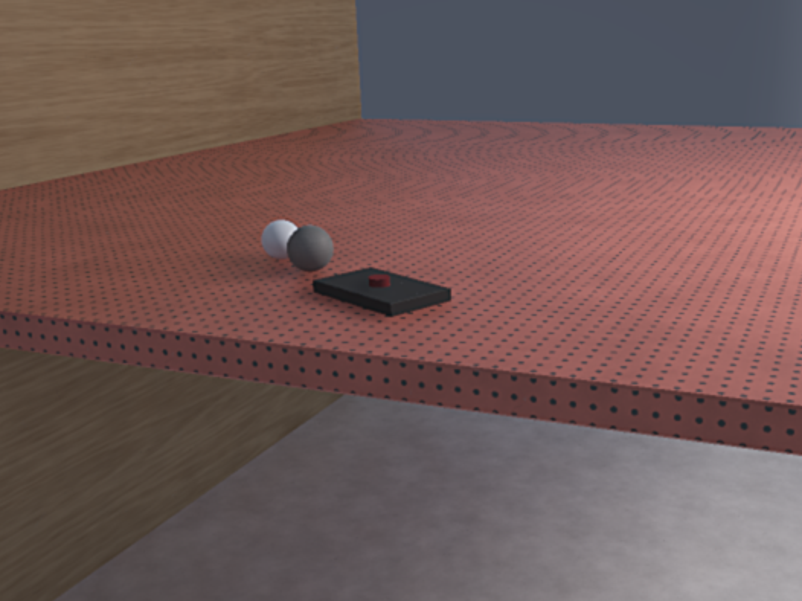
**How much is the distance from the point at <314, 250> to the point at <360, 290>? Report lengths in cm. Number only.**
9.8

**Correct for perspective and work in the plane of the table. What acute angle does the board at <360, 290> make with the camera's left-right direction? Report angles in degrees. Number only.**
51

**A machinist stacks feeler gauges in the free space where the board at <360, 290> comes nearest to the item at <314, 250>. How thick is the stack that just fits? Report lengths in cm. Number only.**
3.9

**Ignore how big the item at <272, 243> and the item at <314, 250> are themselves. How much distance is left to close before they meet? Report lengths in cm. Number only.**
2.1

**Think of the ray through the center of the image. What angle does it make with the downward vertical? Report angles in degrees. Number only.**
74

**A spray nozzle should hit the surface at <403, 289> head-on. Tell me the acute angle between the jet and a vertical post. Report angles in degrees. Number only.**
0

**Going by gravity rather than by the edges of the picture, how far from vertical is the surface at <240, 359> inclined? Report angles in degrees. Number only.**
0

